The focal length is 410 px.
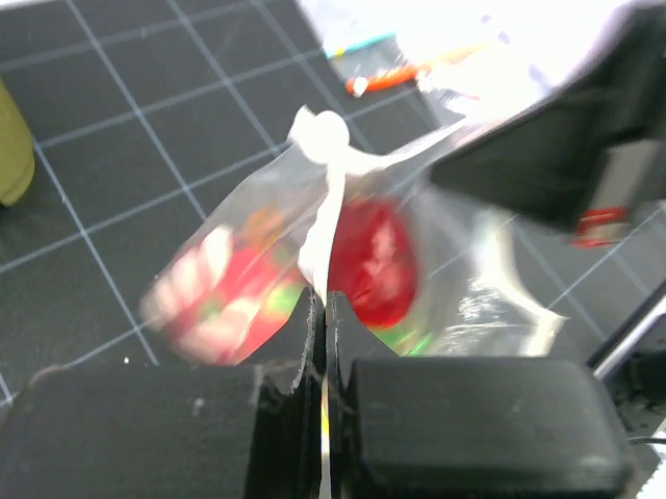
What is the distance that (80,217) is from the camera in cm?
38.8

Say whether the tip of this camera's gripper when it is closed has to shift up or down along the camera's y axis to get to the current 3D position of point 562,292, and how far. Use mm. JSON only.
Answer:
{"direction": "down", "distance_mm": 31}

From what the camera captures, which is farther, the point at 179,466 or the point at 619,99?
the point at 619,99

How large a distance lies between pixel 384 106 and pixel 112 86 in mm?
321

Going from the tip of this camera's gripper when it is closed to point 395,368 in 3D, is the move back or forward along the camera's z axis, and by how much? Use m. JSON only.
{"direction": "back", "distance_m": 0.114}

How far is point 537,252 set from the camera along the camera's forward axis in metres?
0.50

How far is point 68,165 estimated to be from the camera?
1.326ft

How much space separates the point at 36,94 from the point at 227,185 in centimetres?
22.1

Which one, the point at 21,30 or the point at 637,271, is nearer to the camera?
the point at 21,30

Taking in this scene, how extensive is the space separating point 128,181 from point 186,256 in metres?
0.10

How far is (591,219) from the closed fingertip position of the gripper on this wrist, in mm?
128

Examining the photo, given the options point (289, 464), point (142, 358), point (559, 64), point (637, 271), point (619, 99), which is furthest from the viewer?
point (559, 64)

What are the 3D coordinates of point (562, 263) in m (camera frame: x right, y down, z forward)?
(0.282, 0.015, 0.501)

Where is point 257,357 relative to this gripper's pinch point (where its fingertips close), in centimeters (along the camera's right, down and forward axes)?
(-1.3, 0.4, -6.3)

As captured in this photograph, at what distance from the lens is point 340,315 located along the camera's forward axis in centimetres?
11.6

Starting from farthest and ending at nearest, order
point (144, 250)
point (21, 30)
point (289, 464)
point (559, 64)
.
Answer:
point (559, 64) → point (21, 30) → point (144, 250) → point (289, 464)

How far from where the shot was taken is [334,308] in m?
0.12

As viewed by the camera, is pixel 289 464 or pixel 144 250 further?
pixel 144 250

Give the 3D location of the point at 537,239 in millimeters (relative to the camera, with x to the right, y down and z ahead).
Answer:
(253, -15, 506)

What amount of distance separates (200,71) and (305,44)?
147 mm

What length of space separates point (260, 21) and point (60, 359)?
1.514ft

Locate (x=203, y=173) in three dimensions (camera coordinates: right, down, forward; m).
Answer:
(-0.139, -0.084, 0.435)

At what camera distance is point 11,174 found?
1.149 feet

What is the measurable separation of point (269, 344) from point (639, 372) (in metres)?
0.51

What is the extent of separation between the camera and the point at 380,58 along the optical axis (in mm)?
557

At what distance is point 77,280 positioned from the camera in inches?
14.43

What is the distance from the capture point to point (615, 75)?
165 millimetres
